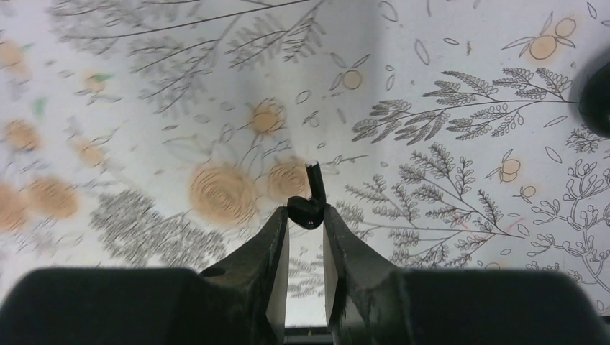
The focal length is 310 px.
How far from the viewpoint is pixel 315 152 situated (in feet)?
0.556

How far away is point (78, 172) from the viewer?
0.591 feet

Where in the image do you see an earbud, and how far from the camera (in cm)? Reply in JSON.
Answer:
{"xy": [308, 205], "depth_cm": 13.9}

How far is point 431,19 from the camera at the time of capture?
0.141 m

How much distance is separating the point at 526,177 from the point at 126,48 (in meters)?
0.221

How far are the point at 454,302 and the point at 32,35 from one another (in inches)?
8.21

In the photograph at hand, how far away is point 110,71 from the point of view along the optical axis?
0.513 feet

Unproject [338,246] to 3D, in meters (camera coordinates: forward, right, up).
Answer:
(0.094, 0.009, -0.022)

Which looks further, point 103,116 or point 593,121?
point 103,116

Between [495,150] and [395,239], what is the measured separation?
0.075 metres

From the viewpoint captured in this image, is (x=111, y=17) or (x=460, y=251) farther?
(x=460, y=251)

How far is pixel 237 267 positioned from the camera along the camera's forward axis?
0.257 ft

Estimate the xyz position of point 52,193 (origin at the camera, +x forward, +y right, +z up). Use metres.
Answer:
(0.187, -0.155, -0.011)

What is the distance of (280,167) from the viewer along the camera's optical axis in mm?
174

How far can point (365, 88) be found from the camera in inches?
6.09

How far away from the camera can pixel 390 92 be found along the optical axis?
15.5 centimetres

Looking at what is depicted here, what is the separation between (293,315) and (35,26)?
0.727 ft

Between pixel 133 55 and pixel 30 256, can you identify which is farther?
pixel 30 256
